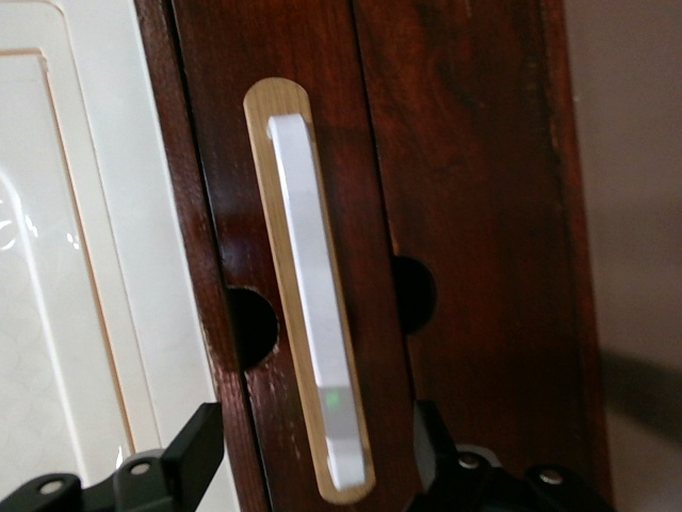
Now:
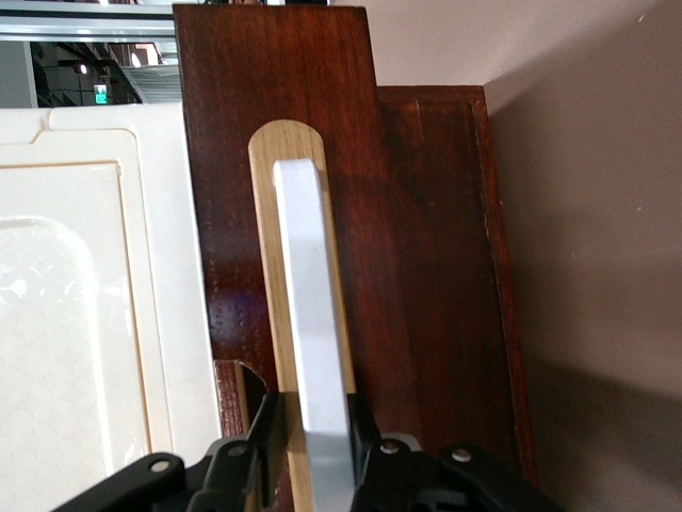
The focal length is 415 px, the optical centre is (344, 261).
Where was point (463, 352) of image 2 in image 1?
[519, 300]
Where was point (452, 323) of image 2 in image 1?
[506, 264]
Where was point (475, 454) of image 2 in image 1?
on the gripper
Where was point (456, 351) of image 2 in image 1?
[511, 299]
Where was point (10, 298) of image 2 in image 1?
out of view
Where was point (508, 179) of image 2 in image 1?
[590, 64]
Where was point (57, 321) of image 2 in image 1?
out of view
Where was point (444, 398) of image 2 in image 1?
[496, 357]
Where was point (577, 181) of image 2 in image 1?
out of view
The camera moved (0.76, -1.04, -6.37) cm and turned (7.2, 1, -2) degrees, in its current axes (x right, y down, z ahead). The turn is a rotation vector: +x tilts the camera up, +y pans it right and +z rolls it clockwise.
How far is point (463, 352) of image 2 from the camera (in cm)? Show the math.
Match in image 1: (519, 300)
Lens distortion: small
Corrected for the turn = (519, 300) rotated by (-7.2, -1, 2) degrees = (512, 359)
Shift in x = 512 - 463 = 49 px
Pixels from centre = 512 - 344 = 168 px
Depth = (focal length * move right - pixels from centre * move ahead) / shift = (415 * 0.76 - 168 * (-6.37)) / 49 = (315.4 - (-1070.16)) / 49 = 1385.56 / 49 = 28.3 cm
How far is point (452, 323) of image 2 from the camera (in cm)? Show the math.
Match in image 1: (506, 264)
Lens distortion: small
Corrected for the turn = (506, 264) rotated by (-7.2, -1, 2) degrees = (498, 322)
Shift in x = 498 - 452 = 46 px
Pixels from centre = 498 - 344 = 154 px
Depth = (focal length * move right - pixels from centre * move ahead) / shift = (415 * 0.76 - 154 * (-6.37)) / 46 = (315.4 - (-980.98)) / 46 = 1296.38 / 46 = 28.2 cm
